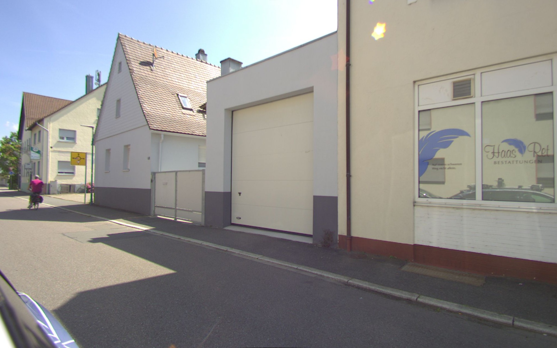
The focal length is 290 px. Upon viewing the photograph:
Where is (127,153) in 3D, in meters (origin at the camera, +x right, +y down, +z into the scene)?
(-7.67, -0.99, 15.18)

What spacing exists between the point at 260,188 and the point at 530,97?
6118 millimetres

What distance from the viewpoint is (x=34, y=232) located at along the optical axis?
896 cm

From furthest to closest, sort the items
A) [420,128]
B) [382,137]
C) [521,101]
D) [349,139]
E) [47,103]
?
[47,103] → [349,139] → [382,137] → [420,128] → [521,101]

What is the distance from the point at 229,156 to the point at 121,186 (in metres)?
8.77

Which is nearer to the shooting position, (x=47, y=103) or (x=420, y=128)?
(x=420, y=128)

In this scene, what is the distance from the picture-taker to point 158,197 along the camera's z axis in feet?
40.3

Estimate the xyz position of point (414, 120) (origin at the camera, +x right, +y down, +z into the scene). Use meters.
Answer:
(2.63, -0.96, 5.41)

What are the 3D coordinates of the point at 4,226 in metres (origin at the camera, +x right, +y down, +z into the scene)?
(-9.62, 1.84, 10.34)

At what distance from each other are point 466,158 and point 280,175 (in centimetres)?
435

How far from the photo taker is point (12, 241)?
7.37 metres

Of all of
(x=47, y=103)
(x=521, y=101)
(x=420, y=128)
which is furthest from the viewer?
(x=47, y=103)

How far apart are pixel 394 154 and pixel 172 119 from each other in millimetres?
11375

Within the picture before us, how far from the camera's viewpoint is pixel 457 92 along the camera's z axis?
16.5ft

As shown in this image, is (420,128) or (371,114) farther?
(371,114)

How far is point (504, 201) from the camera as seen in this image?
462 cm

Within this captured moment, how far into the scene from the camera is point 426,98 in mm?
5352

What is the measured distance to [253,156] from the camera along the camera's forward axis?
8675mm

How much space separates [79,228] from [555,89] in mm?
12681

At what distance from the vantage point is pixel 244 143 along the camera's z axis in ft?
29.5

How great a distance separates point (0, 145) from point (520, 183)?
2849 inches

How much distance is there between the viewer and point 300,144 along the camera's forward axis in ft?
24.8

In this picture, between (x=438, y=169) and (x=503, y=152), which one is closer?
(x=503, y=152)
